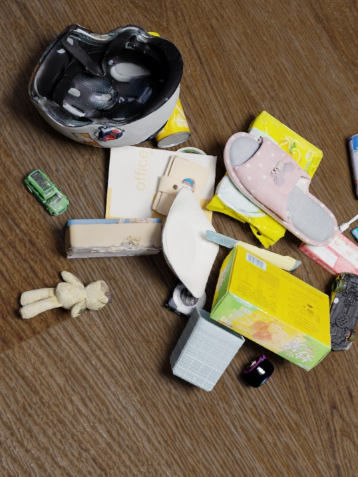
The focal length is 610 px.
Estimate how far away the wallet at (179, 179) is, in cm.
114.5
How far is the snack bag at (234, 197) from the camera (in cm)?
119.8
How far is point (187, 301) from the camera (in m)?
1.101
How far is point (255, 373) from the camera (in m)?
1.091
